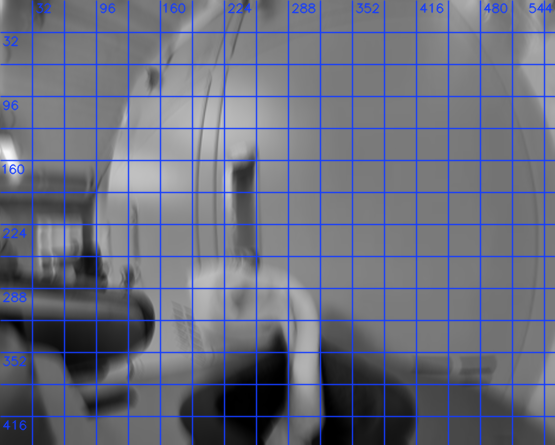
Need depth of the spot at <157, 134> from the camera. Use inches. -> 11.5 in
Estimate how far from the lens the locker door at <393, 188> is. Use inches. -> 3.9 in
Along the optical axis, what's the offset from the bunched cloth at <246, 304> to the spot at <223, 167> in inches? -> 3.7 in
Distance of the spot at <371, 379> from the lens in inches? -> 1.8 in
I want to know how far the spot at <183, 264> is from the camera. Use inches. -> 8.3 in
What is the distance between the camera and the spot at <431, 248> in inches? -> 3.3 in
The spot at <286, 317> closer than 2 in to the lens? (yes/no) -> no
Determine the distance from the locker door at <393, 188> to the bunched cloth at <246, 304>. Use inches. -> 4.4 in
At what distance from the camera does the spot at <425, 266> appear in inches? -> 3.3 in
